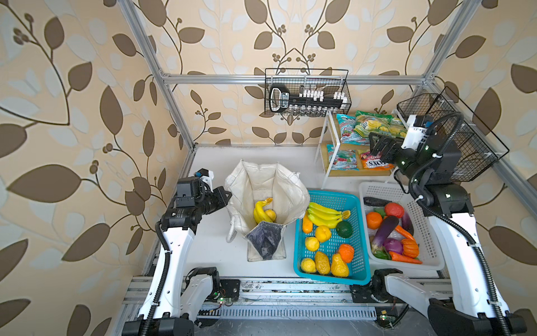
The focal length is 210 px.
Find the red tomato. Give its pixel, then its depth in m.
(392, 209), 0.896 m
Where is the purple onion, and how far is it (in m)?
(406, 222), 0.891 m
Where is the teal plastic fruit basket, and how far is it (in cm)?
(330, 244), 86.9 cm
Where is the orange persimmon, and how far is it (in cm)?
(346, 251), 78.4 cm
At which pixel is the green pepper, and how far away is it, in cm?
(382, 254), 77.7 cm
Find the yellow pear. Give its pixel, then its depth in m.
(339, 268), 0.747 m
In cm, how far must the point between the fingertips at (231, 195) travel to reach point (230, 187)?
3.0
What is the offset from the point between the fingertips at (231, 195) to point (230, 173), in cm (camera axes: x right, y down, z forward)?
-0.4, -7.9, 0.0
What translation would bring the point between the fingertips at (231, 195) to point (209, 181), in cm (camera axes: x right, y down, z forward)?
-5.8, -5.7, -7.4
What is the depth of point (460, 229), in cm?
39.3
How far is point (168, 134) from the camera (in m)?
1.039
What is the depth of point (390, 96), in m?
1.012
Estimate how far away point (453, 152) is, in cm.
41.8
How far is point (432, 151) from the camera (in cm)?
43.8
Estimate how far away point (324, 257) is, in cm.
78.6
